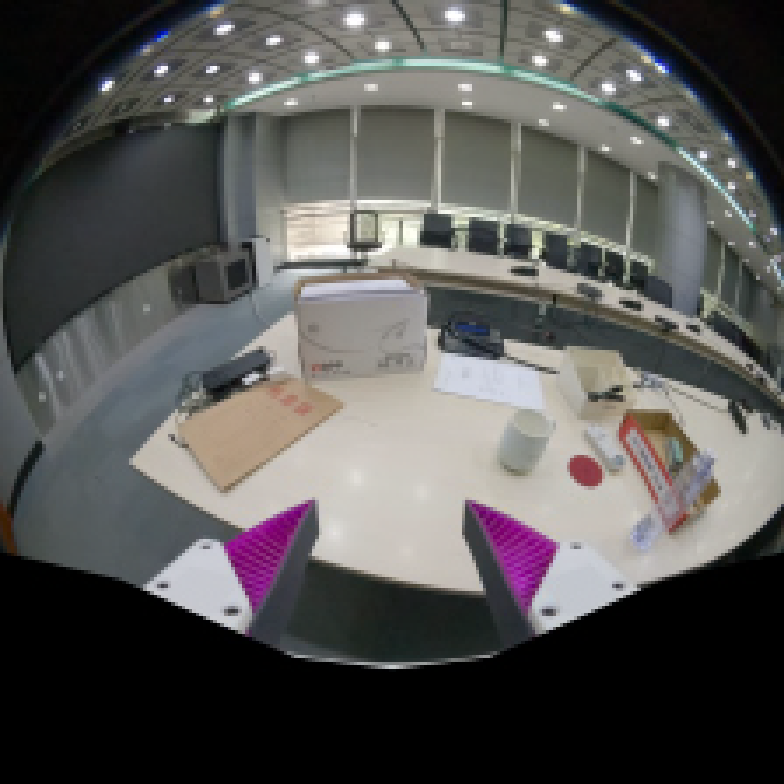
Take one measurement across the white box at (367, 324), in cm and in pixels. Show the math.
Real size ≈ 30.3 cm
Edge pixels: (300, 329), (426, 320)
Apparent size = √((426 − 300)² + (329 − 320)²) = 126 px
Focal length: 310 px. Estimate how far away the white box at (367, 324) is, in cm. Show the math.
Distance = focal length × real size ÷ apparent size = 310 × 30.3 ÷ 126 = 74.5 cm
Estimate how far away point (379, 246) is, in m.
4.51
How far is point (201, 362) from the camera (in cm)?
224.1
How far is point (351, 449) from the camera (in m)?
0.59
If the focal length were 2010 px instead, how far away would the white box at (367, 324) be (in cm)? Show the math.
Distance = focal length × real size ÷ apparent size = 2010 × 30.3 ÷ 126 = 483.4 cm
